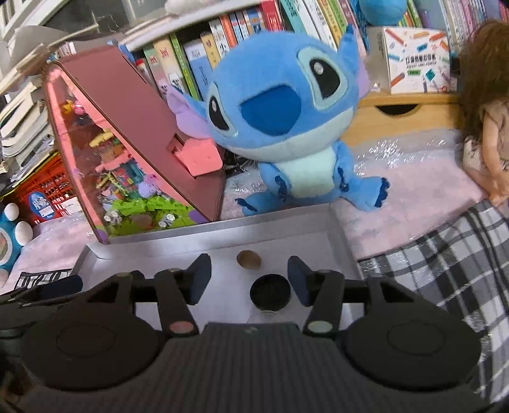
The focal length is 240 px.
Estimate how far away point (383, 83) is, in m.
0.255
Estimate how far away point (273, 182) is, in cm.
23.5
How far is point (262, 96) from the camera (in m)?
0.162
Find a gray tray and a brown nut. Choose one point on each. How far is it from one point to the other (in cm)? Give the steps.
Gray tray: at (338, 235), depth: about 18.8 cm
Brown nut: at (248, 259), depth: about 20.5 cm
Difference in the image plane: about 7.9 cm
Depth difference = 20.5 - 18.8 = 1.7 cm
Distance = sqrt(difference in the image plane^2 + depth difference^2) = sqrt(7.9^2 + 1.7^2) = 8.1 cm
